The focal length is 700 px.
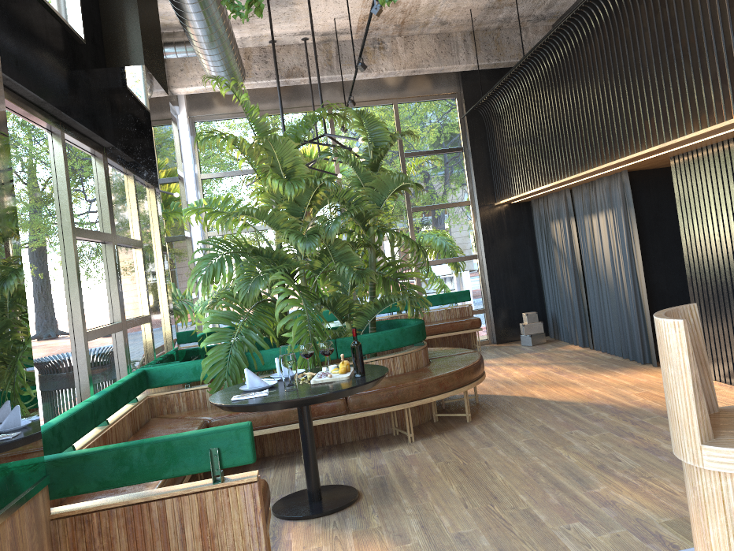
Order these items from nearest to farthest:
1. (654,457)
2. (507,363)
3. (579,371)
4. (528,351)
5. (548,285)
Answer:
1. (654,457)
2. (579,371)
3. (507,363)
4. (528,351)
5. (548,285)

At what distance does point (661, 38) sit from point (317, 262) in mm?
3507

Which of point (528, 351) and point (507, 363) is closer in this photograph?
point (507, 363)

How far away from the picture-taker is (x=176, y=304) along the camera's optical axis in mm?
5985

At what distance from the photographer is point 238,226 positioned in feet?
33.1

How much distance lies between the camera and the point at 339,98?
10.1 m

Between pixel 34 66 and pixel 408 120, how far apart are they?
6740mm

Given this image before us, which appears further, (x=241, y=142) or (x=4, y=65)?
(x=241, y=142)

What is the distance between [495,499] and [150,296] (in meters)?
3.25

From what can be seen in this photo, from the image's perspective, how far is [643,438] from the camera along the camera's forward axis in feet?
15.4

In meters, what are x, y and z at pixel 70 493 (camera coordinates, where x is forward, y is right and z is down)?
(2.91, -1.15, 0.84)

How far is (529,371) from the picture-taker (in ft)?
25.3

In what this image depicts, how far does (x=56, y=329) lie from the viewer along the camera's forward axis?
4468 mm

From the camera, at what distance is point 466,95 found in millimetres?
10125

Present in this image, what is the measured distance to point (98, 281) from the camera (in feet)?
17.9

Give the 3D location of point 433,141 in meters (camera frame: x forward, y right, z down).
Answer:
(10.32, 0.99, -2.00)

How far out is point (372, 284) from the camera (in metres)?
6.73

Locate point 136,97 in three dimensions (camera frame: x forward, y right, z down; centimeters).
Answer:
(581, -187, -145)

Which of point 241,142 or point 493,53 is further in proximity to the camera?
point 493,53

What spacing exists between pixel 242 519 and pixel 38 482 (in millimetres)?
771

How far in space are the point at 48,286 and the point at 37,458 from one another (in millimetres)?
1825

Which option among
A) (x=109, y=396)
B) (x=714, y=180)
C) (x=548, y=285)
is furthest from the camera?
(x=548, y=285)

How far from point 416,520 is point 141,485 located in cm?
144
